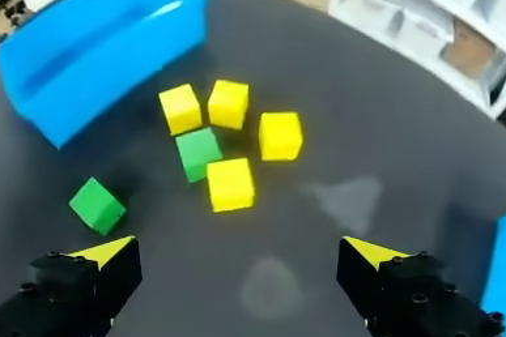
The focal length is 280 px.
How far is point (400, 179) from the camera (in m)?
0.232
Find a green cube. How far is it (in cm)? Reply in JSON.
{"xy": [93, 203], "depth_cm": 17.8}
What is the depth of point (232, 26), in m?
0.338
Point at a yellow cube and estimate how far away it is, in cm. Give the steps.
Pixel: (230, 176)
Opposite edges: (226, 161), (234, 209)
Size in pixels = sqrt((234 - 226)^2 + (209 - 161)^2) = 49 px
Physical size: about 3.6 cm
Distance = focal length * physical size / size in pixels = 280 * 3.6 / 49 = 20.6 cm
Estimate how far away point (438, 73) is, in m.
1.189
